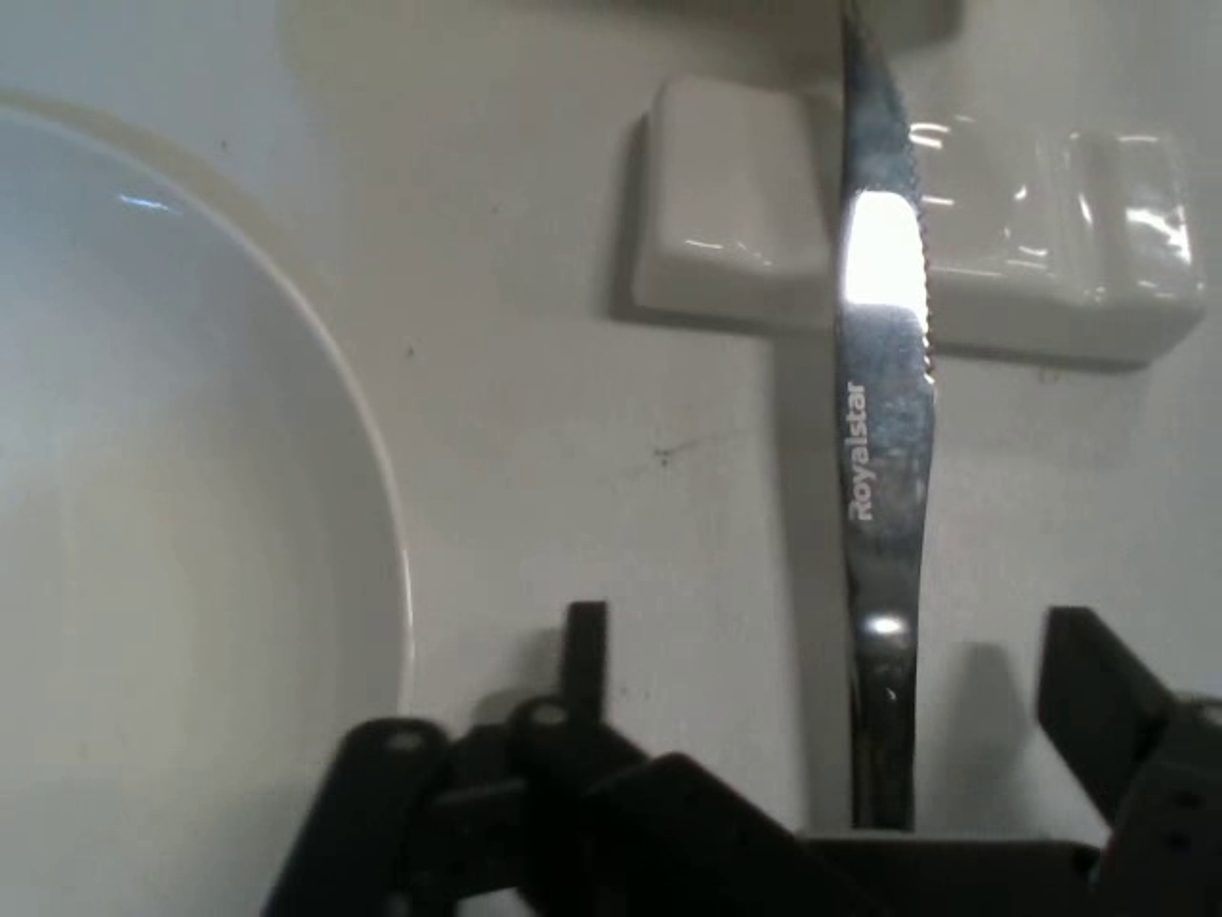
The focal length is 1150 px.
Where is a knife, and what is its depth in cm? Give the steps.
Position in the image: (877, 438)
Opposite edges: (837, 415), (932, 415)
Apparent size = 932 − 837 = 95 px
Physical size ≈ 1.6 cm
Depth = focal length × physical size ÷ apparent size = 1150 × 1.6 ÷ 95 = 19.4 cm
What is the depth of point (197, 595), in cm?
18.9
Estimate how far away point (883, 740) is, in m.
0.191
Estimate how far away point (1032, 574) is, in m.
0.212
